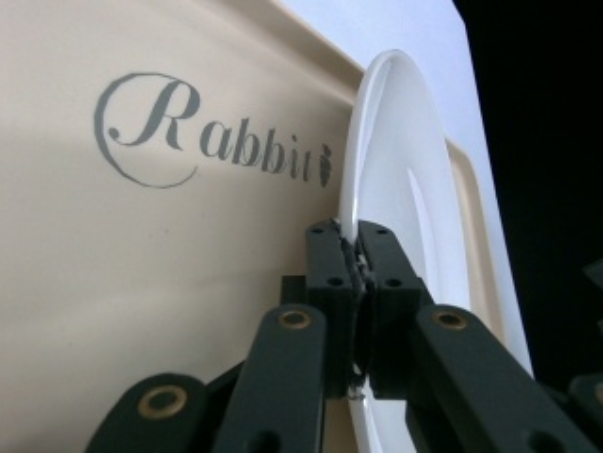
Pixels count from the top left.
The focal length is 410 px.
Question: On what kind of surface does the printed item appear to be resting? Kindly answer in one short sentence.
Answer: It appears to be resting on a plain, pale white or bluish surface.

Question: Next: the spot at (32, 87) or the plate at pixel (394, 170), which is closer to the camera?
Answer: The spot at (32, 87).

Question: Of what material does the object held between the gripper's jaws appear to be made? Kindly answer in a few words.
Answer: Glossy ceramic or plastic

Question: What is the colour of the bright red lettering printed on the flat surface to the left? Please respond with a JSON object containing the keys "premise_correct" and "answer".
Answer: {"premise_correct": false, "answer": "The lettering is grey, not bright red."}

